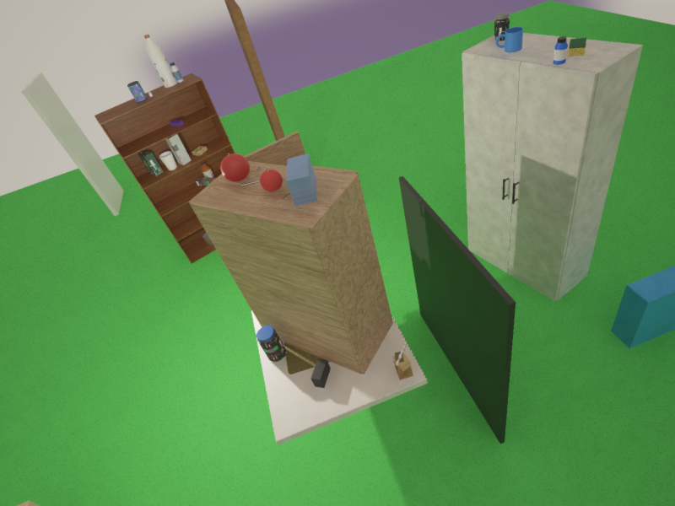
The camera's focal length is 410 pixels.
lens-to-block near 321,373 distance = 1.4 m
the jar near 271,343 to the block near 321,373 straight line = 0.2 m
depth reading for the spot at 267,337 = 1.4 m
